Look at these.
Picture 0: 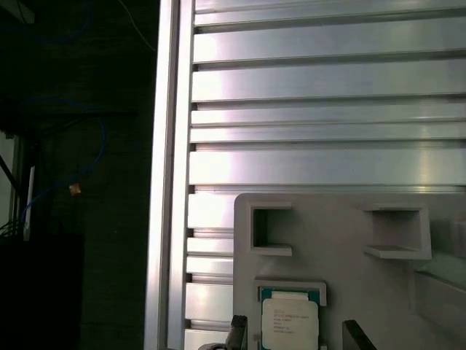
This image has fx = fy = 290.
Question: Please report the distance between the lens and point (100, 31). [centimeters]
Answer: 117.5 cm.

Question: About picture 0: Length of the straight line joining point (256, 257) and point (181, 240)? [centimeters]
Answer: 6.8 cm.

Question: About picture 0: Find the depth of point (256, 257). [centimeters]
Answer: 25.1 cm.

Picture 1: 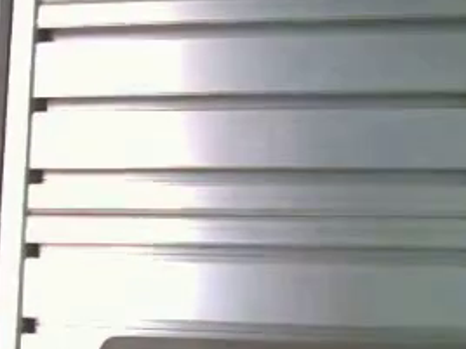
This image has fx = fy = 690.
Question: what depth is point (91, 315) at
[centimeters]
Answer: 36.8 cm.

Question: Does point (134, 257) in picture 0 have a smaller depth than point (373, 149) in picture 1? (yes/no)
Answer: No.

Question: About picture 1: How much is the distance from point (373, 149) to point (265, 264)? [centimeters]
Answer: 8.4 cm.

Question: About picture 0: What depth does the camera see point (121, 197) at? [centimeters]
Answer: 111.8 cm.

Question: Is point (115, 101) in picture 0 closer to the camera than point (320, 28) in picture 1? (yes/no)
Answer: No.

